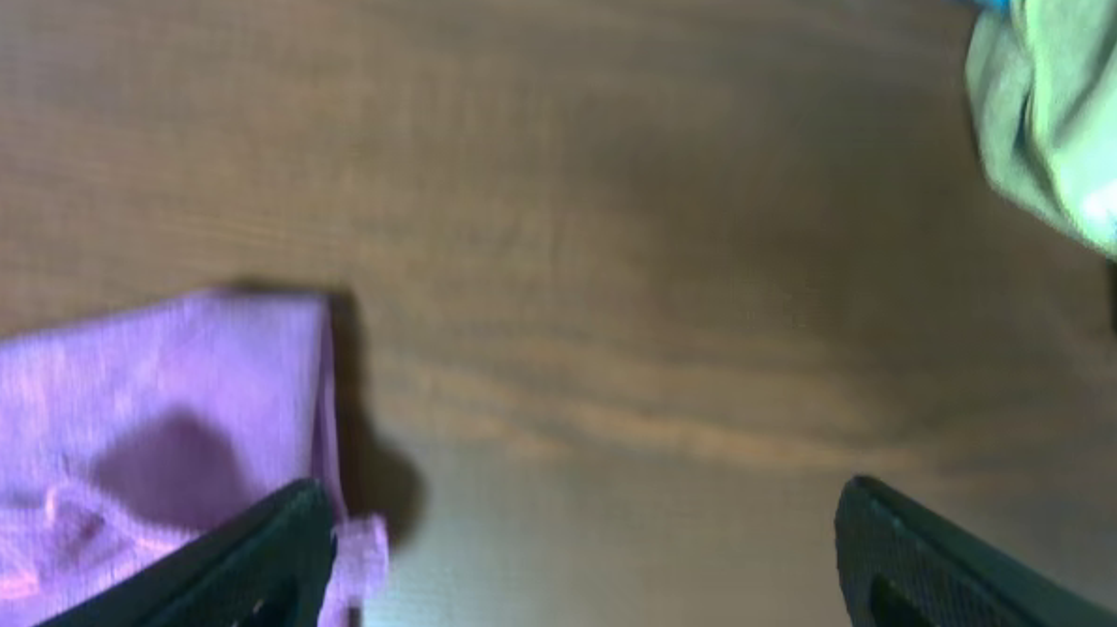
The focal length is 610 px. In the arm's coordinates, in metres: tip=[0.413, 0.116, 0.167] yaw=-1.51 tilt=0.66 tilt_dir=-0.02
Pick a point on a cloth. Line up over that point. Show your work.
Cloth: at (156, 417)
Going straight down, the gripper lands at: (550, 476)
Offset right in the image ≈ -0.164 m
Offset up in the image ≈ 0.023 m
Image right, in the arm's axes = (cos(yaw), sin(yaw)) = (cos(-1.51), sin(-1.51)) = (0.061, -0.998)
Image up, in the arm's axes = (-sin(yaw), cos(yaw)) = (0.998, 0.061)
Move = offset right × image right + offset up × image up = -0.164 × (0.061, -0.998) + 0.023 × (0.998, 0.061) = (0.013, 0.165) m
Target = tip + move = (0.413, 0.116) + (0.013, 0.165) = (0.426, 0.281) m
Length of the move = √(0.013² + 0.165²) = 0.166 m
Already lined up (within 0.02 m)? 0.166 ≥ 0.02, so no
